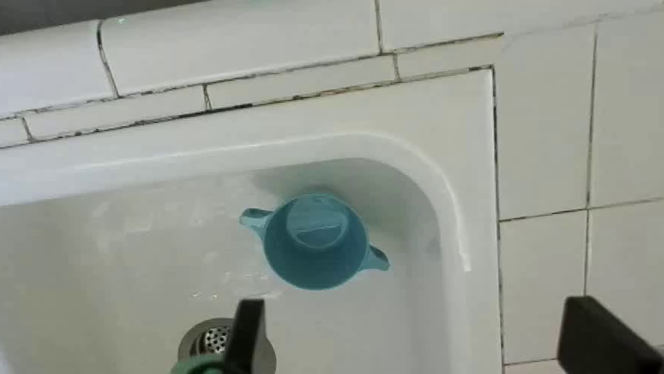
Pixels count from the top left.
<question>How wide is the blue two-handled cup seen at (316, 255) from the gripper's point of view?</question>
<answer>9.9cm</answer>
